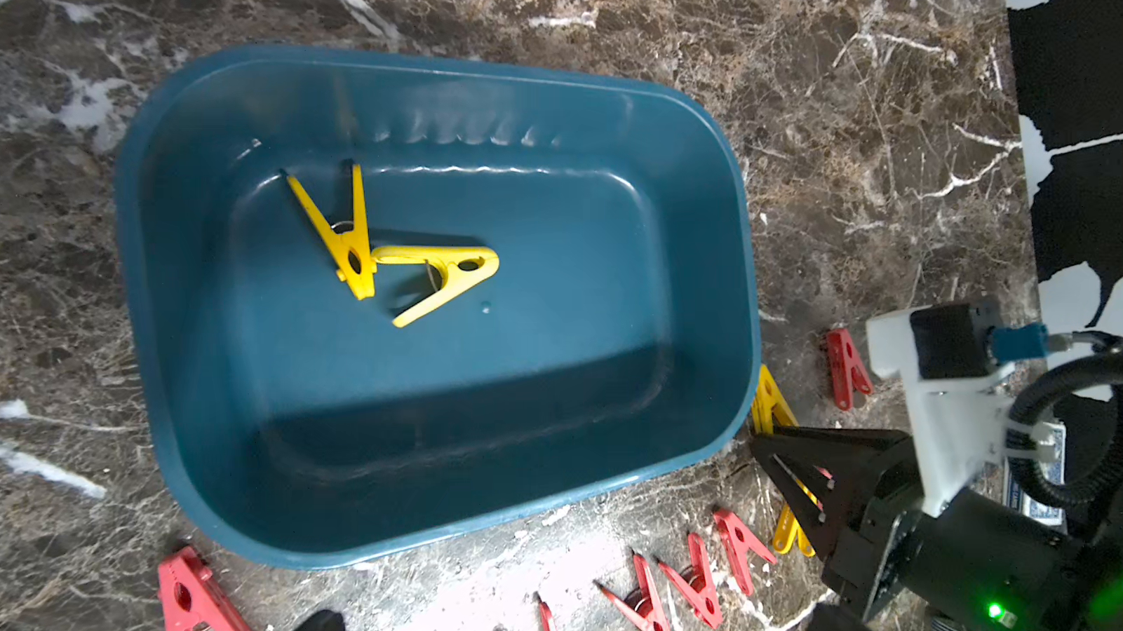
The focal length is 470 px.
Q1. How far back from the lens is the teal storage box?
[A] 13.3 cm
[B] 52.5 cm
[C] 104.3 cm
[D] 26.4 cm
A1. [D]

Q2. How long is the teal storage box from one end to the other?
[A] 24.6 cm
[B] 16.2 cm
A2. [A]

